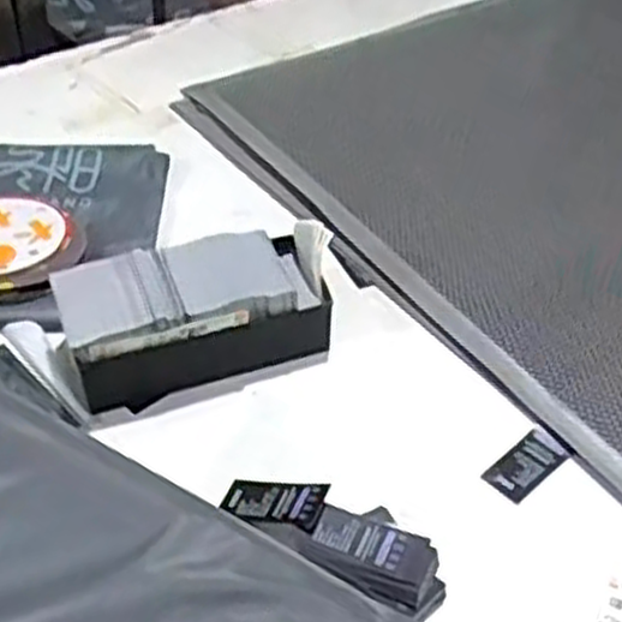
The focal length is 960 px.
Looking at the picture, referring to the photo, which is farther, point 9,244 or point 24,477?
point 9,244

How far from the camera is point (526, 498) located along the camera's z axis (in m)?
0.75

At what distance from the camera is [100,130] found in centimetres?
113.2

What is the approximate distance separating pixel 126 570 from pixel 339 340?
0.43 m

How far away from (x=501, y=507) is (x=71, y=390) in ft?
1.19

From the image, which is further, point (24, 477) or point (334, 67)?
point (334, 67)

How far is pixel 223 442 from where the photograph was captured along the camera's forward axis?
2.584ft

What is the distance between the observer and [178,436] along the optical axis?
2.589 ft

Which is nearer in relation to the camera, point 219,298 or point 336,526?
point 336,526

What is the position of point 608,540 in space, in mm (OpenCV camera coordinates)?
(224, 174, 715)

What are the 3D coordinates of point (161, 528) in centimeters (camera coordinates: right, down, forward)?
(-7.6, 11.1, 50.2)

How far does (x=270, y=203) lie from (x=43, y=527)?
1.935ft

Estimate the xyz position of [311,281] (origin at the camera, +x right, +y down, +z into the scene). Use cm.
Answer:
(0.1, -2.6, 85.7)

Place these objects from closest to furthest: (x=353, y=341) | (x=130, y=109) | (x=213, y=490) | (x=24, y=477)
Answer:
(x=24, y=477) → (x=213, y=490) → (x=353, y=341) → (x=130, y=109)

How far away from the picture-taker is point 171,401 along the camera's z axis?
2.694 ft

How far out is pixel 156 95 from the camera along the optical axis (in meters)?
1.16

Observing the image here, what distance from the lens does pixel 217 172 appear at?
108.0cm

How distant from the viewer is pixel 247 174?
105.6cm

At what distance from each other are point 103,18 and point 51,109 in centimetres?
108.0

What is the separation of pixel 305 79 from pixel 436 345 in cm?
48.6

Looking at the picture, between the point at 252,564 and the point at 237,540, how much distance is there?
0.70 inches

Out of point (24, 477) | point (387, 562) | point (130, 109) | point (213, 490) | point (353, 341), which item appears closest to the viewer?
point (24, 477)

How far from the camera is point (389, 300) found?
909 millimetres
